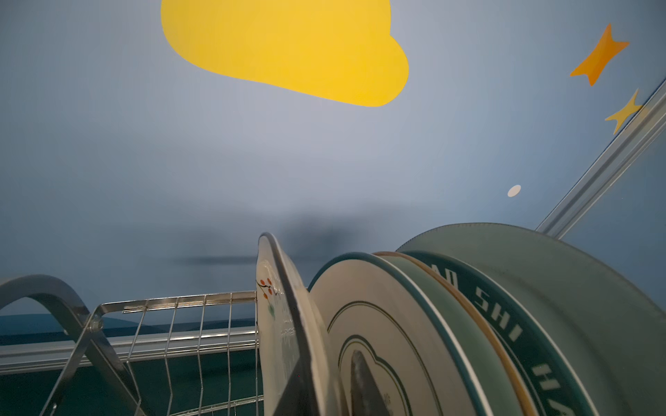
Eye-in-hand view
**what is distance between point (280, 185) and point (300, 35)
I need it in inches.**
Roughly 6.3 inches in a straight line.

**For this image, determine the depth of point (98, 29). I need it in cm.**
It's roughly 19.8 centimetres from the lens.

